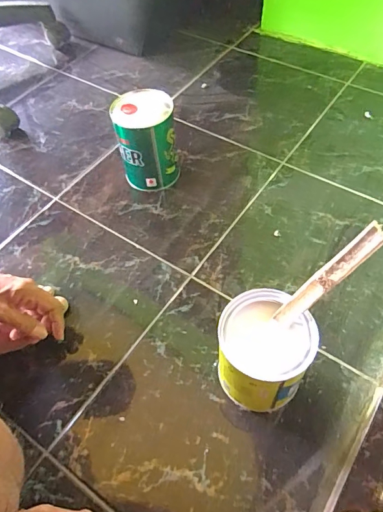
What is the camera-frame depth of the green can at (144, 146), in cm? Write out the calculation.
Edges: (140, 88), (149, 191)
Real size parallel to the image plane ≈ 17.6 cm
Size in the image = √((149 − 140)² + (191 − 88)²) = 103 px
Focal length ≈ 400 px
Depth = focal length × real size ÷ size in the image = 400 × 17.6 ÷ 103 = 68.3 cm
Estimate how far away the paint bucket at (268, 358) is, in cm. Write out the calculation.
Edges: (266, 288), (266, 413)
Real size parallel to the image plane ≈ 14.9 cm
Size in the image = 413 − 288 = 125 px
Depth = focal length × real size ÷ size in the image = 400 × 14.9 ÷ 125 = 47.7 cm
